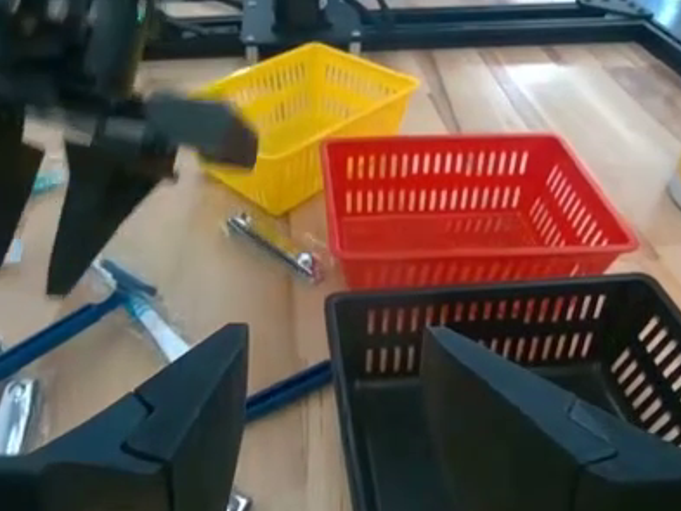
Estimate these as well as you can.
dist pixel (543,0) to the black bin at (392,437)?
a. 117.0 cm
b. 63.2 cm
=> b. 63.2 cm
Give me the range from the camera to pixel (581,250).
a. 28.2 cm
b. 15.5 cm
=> a. 28.2 cm
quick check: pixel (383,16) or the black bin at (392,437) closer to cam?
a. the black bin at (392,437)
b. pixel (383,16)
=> a. the black bin at (392,437)
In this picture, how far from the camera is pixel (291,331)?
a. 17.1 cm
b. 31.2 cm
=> b. 31.2 cm
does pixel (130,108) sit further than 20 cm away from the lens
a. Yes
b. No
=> a. Yes
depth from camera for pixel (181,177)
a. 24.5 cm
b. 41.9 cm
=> b. 41.9 cm
